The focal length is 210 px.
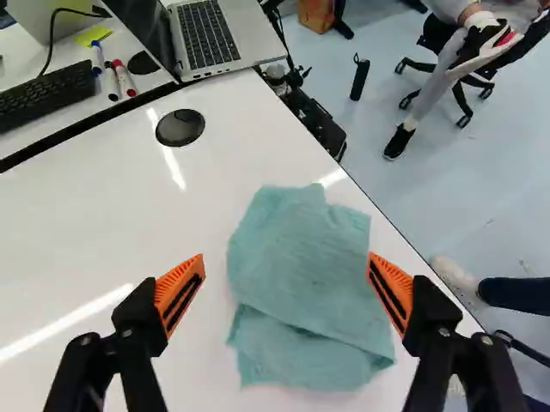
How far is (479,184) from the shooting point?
1.196 metres

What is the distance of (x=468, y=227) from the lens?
1.100 m

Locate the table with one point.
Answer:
(95,223)

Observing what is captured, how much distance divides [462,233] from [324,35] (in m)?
1.907

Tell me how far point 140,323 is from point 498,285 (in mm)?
1168

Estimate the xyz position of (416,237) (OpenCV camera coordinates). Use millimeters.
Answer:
(711, 126, 1089)

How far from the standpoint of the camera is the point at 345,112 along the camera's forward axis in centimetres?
144.6

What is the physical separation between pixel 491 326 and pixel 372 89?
1596 millimetres

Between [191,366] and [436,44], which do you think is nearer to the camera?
[191,366]

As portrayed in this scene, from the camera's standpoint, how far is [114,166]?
343 millimetres

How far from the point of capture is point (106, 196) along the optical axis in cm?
32.1

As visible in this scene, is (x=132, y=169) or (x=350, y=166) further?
(x=350, y=166)

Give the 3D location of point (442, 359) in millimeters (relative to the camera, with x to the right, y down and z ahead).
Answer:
(72, 66, 91)

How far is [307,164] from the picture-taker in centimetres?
33.3

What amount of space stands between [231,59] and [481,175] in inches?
60.54

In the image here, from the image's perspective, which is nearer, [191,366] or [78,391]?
[78,391]

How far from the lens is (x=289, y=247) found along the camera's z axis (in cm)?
22.5

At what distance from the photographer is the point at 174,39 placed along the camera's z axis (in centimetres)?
44.8
